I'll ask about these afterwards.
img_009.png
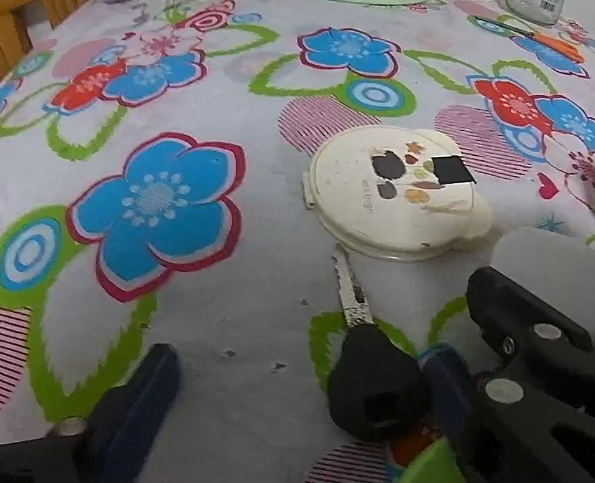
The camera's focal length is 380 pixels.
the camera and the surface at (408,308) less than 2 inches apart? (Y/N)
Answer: N
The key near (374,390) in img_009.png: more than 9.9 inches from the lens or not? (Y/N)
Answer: N
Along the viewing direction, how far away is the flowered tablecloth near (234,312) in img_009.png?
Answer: 5 inches
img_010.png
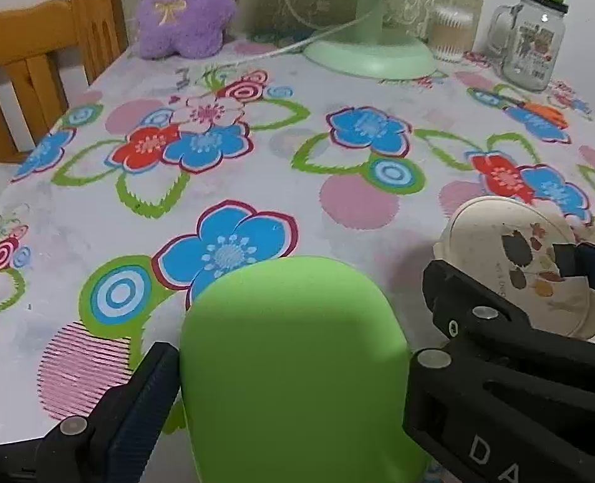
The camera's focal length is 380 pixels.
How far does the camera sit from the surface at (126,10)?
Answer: 18 inches
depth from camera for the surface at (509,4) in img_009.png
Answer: 14 inches
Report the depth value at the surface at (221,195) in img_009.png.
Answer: 6 inches
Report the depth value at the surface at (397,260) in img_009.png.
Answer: 6 inches
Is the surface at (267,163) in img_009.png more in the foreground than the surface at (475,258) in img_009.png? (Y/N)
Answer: N
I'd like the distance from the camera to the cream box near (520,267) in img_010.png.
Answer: 5 inches
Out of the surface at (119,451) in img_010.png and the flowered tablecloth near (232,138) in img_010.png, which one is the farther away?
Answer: the flowered tablecloth near (232,138) in img_010.png
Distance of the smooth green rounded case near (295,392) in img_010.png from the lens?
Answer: 4 inches
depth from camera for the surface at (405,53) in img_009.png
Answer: 10 inches
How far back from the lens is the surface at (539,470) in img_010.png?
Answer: 2 inches
